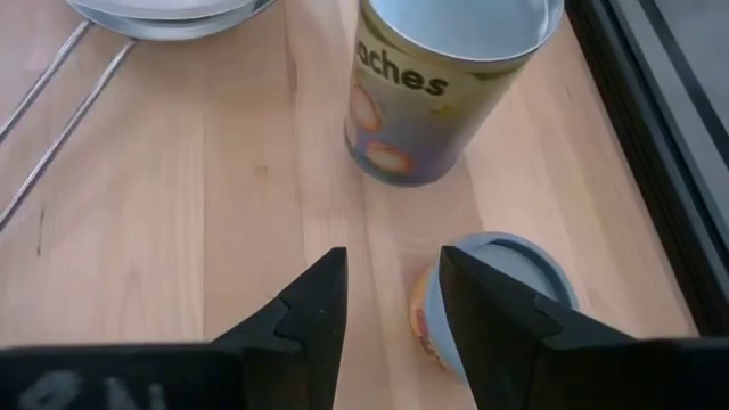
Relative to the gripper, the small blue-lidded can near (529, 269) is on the right.
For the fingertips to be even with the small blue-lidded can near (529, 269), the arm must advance 4.6 centimetres.
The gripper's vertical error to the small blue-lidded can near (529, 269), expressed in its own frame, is 2.8 centimetres down.
